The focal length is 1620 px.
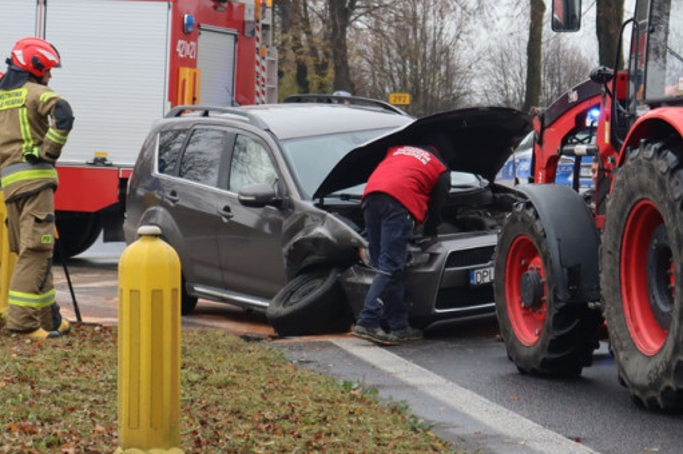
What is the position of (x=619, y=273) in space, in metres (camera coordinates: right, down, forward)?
(1.52, 0.25, 8.80)

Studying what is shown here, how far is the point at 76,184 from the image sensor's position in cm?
1802

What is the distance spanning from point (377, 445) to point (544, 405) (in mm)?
1870

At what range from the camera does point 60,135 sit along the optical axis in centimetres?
1089

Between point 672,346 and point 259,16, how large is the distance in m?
12.5

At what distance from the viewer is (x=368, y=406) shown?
28.2 ft

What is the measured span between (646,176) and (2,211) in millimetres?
5507

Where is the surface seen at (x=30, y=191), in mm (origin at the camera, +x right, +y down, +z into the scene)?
(-2134, -244, 11172)

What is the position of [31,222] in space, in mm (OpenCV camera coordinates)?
(-2125, -33, 11177)

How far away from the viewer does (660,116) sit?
8.43m

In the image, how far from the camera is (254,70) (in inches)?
786

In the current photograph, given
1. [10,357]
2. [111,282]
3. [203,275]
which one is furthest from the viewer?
[111,282]

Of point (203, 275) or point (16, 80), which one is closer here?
point (16, 80)

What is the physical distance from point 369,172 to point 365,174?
39 millimetres

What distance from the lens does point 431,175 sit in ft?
37.9

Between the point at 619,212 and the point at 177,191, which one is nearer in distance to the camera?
the point at 619,212

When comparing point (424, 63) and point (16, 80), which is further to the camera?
point (424, 63)

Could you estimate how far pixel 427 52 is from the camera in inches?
2232

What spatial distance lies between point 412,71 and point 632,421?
156 feet

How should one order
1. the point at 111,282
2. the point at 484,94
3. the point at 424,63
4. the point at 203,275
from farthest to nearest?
1. the point at 484,94
2. the point at 424,63
3. the point at 111,282
4. the point at 203,275

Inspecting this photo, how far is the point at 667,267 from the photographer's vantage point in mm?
8659

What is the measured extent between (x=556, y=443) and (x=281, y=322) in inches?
178

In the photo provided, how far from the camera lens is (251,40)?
19.8m
